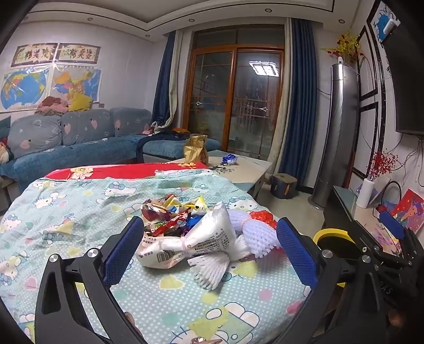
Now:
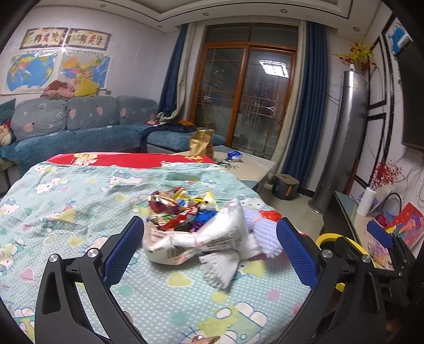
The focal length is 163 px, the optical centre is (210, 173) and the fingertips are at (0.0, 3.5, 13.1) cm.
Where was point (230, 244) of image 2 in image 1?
[218, 246]
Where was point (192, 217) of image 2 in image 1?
[183, 222]
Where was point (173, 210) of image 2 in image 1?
[165, 217]
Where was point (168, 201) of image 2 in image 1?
[160, 209]
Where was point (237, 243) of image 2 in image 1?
[225, 245]
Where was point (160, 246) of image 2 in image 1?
[150, 251]
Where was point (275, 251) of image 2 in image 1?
[264, 251]
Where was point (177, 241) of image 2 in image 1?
[166, 246]
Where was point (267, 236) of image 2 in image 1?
[255, 236]
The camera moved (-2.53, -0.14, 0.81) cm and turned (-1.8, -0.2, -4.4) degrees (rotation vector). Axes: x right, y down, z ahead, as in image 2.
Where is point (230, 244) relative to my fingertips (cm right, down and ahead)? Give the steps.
Match in image 1: (218, 246)
Lens distortion: too large to triangulate
Estimated depth ~ 21.9 cm
Right of the camera ~ 2.9 cm
Down from the camera ~ 10.3 cm
From the fingertips = (right, down, depth) - fingertips = (2.9, 10.3, 21.9) - (0.0, 3.5, 13.1) = (2.9, 6.8, 8.8) cm
Would the fingertips close on that exact spot? no
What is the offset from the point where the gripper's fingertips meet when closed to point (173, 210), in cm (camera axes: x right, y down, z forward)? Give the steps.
Match in image 1: (165, 217)
Lens distortion: too large to triangulate
Estimated depth ~ 31.9 cm
Right of the camera ~ -7.6 cm
Down from the camera ~ 7.5 cm
From the fingertips = (right, down, depth) - fingertips = (-7.6, 7.5, 31.9) - (0.0, 3.5, 13.1) = (-7.6, 4.0, 18.8) cm
Would the fingertips close on that exact spot? no
